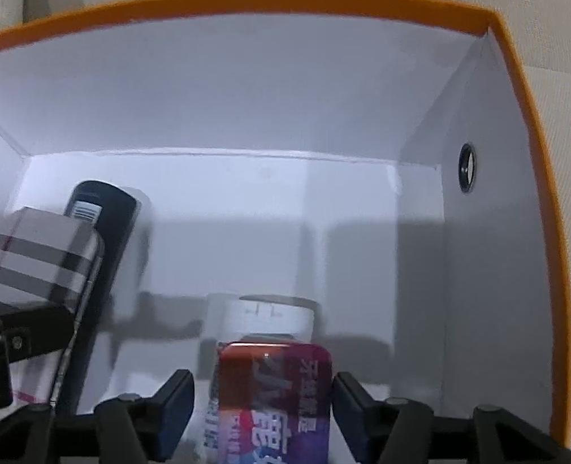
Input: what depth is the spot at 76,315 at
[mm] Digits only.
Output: 173
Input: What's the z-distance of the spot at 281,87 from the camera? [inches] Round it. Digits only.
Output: 8
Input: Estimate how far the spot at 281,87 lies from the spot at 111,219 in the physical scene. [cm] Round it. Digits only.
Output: 11
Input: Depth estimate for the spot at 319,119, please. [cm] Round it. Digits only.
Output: 22
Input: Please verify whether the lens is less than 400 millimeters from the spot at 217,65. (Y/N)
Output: Y
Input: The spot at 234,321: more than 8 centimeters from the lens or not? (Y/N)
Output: Y
